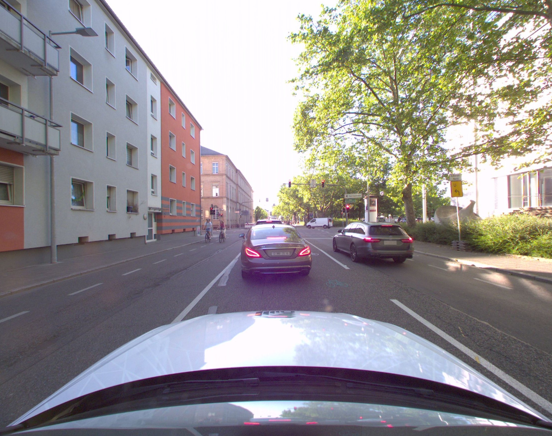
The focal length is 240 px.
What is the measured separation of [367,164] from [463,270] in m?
14.9

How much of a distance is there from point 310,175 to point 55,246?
43.9 metres

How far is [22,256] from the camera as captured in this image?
8.15m

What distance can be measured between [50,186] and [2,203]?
1.57m

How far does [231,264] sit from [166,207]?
12.7 metres

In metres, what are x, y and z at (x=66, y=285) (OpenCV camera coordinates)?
(-5.56, 1.75, 6.30)

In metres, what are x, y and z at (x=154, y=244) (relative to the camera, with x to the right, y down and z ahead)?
(-8.26, 1.77, 16.19)

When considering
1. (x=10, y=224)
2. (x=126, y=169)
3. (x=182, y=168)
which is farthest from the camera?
(x=182, y=168)

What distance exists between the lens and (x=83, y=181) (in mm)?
10931

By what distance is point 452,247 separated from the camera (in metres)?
12.0

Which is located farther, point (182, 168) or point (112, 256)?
point (182, 168)

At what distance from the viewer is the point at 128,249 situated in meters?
13.5

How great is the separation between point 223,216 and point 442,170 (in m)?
34.1

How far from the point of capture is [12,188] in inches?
317

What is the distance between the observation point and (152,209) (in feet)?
53.7

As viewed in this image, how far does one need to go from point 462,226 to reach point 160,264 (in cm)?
1354

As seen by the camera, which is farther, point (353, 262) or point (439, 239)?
point (439, 239)

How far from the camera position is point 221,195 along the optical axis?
44482 mm

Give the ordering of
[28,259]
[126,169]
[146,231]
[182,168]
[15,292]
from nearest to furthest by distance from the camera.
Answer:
[15,292]
[28,259]
[126,169]
[146,231]
[182,168]

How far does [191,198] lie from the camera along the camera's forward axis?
967 inches

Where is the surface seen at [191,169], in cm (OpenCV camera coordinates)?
(-874, -492, 2467)

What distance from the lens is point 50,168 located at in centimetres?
908
